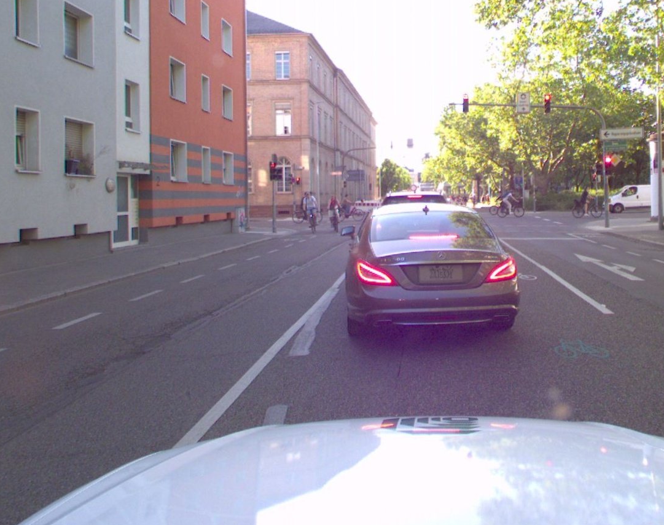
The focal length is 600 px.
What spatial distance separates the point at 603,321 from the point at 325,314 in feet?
11.5

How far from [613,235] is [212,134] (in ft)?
51.8

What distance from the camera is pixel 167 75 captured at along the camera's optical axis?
65.6ft

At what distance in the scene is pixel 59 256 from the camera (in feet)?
49.7

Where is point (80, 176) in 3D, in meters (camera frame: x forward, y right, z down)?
(15.45, -6.00, -2.15)

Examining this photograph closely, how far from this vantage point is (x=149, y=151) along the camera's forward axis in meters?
19.1

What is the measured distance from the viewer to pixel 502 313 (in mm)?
5790

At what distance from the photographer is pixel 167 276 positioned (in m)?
13.2

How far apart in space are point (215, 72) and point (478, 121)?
44695 millimetres

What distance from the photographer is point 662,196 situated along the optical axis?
2577 centimetres

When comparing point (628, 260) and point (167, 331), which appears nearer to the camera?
point (167, 331)

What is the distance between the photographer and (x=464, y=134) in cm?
6780

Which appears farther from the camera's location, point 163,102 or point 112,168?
point 163,102

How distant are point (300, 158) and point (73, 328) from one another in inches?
1487

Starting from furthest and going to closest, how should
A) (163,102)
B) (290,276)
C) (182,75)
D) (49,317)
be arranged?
(182,75) > (163,102) > (290,276) > (49,317)

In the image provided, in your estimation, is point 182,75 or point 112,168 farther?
point 182,75

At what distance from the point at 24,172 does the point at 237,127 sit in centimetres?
1419

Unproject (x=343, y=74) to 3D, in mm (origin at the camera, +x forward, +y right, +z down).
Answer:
(57484, 1278, -18269)

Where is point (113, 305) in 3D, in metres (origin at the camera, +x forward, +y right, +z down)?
(9.79, -3.22, 0.59)

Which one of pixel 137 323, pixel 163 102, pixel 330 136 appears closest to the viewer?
pixel 137 323

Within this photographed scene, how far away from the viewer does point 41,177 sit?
1407cm

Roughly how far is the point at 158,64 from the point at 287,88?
26.2 meters

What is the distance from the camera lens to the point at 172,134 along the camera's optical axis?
20.5 metres
